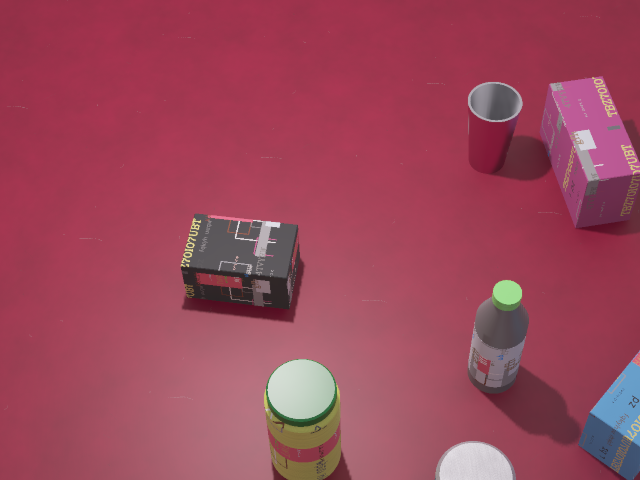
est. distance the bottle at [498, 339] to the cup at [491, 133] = 0.31 m
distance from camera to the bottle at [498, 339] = 1.23 m
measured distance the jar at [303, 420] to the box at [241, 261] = 0.27 m
